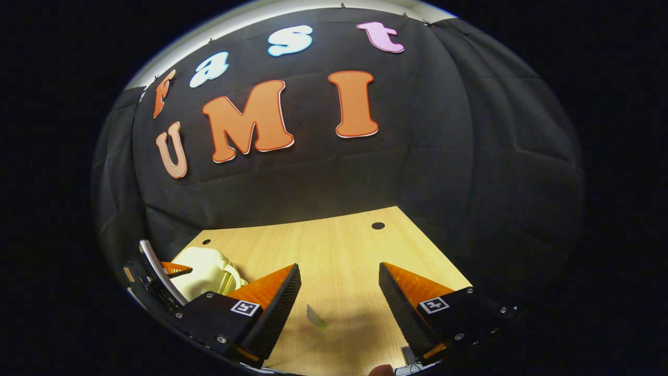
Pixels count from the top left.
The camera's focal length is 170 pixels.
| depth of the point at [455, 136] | 20.8 inches |
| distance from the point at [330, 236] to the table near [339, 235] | 1.4 inches |
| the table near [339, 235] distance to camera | 24.8 inches |
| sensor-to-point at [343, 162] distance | 25.6 inches |
